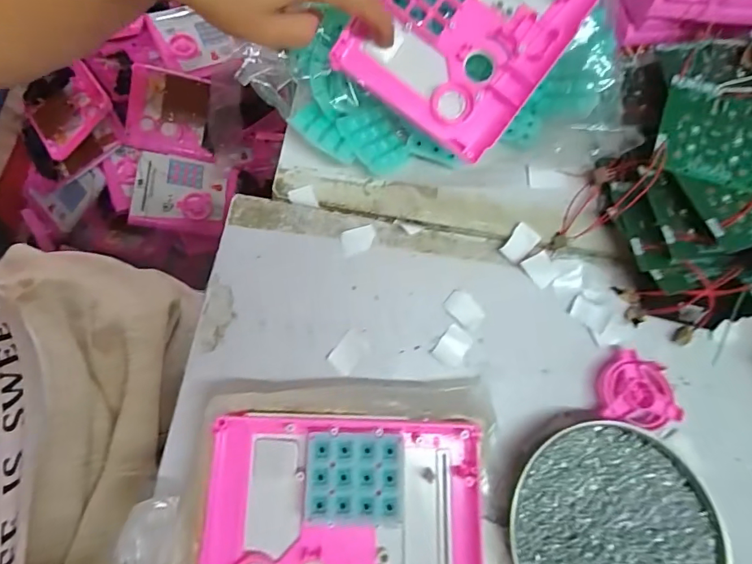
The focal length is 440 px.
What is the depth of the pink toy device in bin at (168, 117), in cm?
74.6
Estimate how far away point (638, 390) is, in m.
0.310
